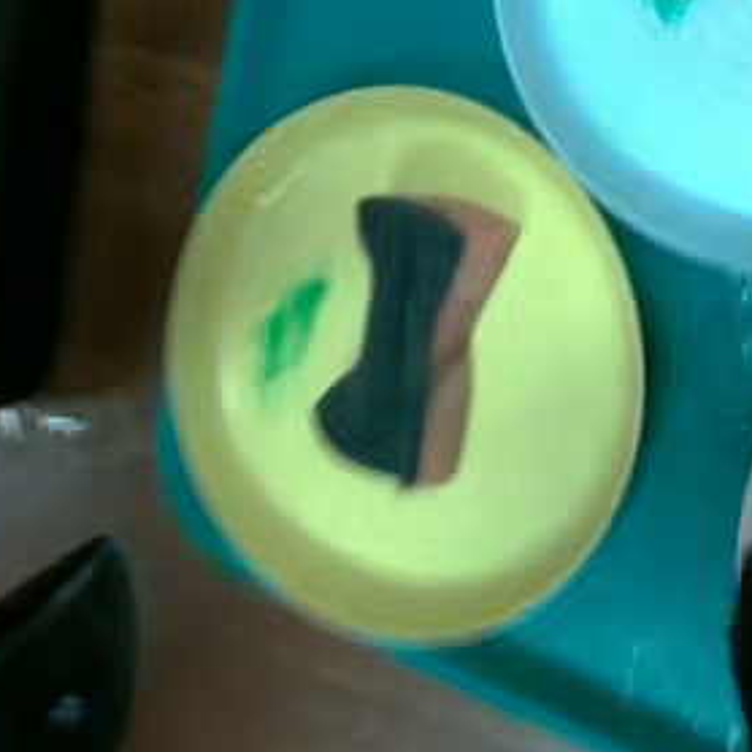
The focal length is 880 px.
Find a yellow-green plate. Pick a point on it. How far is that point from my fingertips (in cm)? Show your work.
Where the fingertips would meet: pixel (428, 586), depth: about 9.5 cm
Yellow-green plate: pixel (547, 417), depth: about 29.2 cm
Forward = object depth - fingertip depth = 29.2 - 9.5 = 19.7 cm
Right of the fingertips: about 3.9 cm
Down from the fingertips: about 1.6 cm
Total distance = sqrt(forward^2 + right^2 + down^2) = sqrt(19.7^2 + 3.9^2 + 1.6^2) = 20.1 cm
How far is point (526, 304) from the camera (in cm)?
29.5
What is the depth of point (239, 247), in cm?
35.0
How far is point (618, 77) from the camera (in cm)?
27.6
